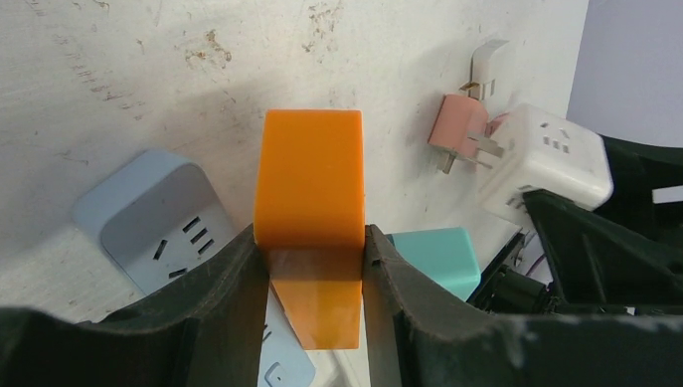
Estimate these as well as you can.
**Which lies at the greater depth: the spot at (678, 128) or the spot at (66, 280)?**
The spot at (678, 128).

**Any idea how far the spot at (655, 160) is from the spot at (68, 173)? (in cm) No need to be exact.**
33 cm.

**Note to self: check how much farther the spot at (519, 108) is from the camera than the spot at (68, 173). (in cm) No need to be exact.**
13 cm.

